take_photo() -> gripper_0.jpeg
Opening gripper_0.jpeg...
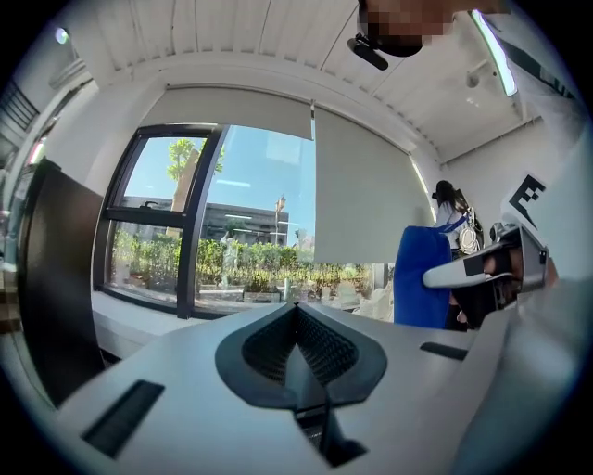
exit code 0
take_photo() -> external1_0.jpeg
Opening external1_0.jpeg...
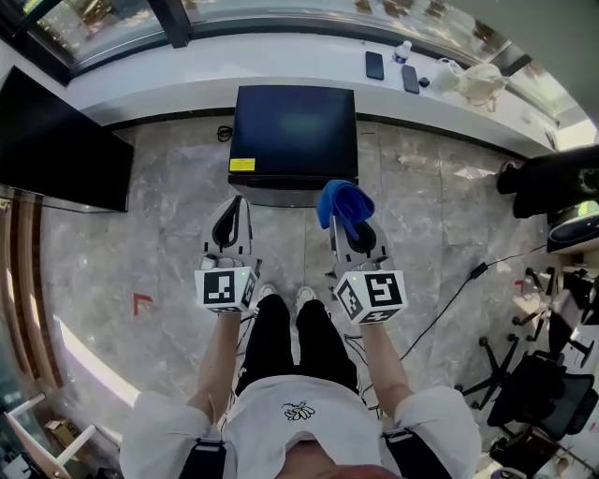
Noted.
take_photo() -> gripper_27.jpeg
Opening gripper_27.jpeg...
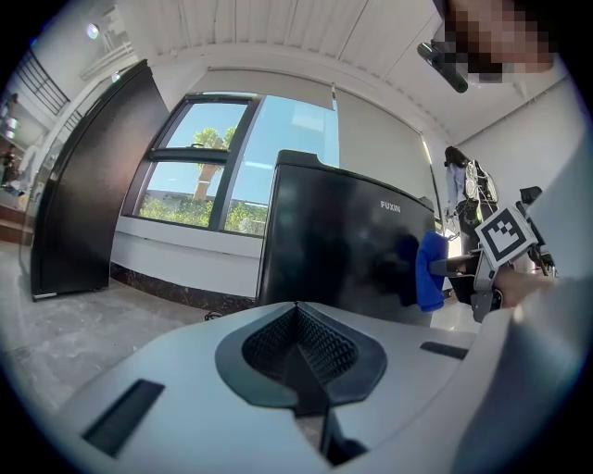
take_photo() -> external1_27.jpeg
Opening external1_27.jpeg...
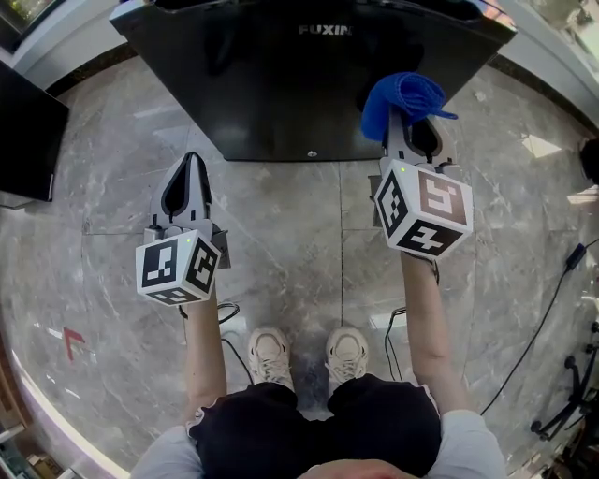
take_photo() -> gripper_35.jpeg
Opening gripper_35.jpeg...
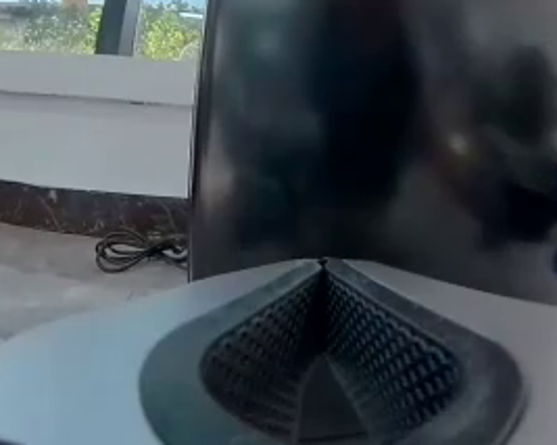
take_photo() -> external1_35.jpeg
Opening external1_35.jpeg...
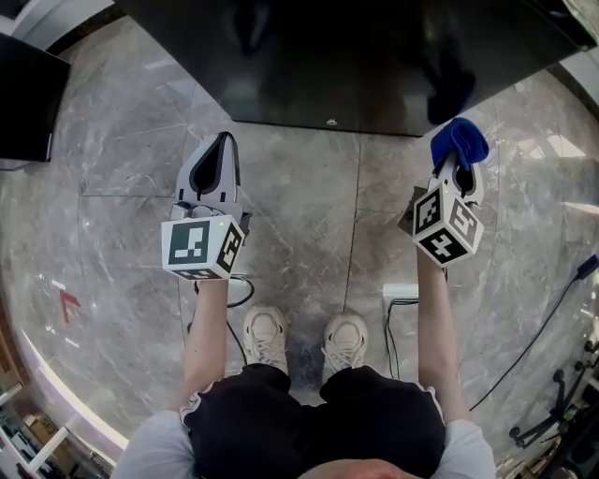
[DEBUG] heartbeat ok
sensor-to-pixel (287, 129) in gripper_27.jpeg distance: 118.3 cm
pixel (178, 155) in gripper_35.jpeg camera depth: 65.7 cm
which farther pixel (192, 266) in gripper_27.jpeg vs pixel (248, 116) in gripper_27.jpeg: pixel (248, 116) in gripper_27.jpeg
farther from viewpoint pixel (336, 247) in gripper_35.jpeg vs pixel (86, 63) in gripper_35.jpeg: pixel (86, 63) in gripper_35.jpeg
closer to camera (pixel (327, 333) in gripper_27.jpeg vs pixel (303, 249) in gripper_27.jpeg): pixel (327, 333) in gripper_27.jpeg
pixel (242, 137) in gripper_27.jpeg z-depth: 101.2 cm
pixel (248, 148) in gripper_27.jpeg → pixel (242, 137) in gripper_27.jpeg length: 11.1 cm
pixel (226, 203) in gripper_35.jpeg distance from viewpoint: 17.9 cm
